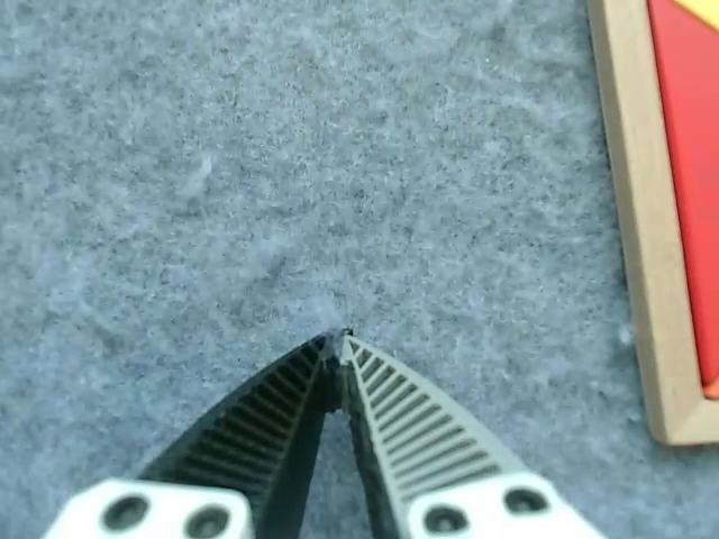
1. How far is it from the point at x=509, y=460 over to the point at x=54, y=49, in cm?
Just about 15.7 centimeters.
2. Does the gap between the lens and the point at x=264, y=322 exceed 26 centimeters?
no
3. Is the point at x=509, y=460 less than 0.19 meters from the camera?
yes
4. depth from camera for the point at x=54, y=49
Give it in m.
The camera is 0.143 meters from the point at x=54, y=49.
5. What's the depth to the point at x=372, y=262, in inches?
It's roughly 5.2 inches from the lens.
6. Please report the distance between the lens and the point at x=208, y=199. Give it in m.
The point at x=208, y=199 sits about 0.136 meters away.
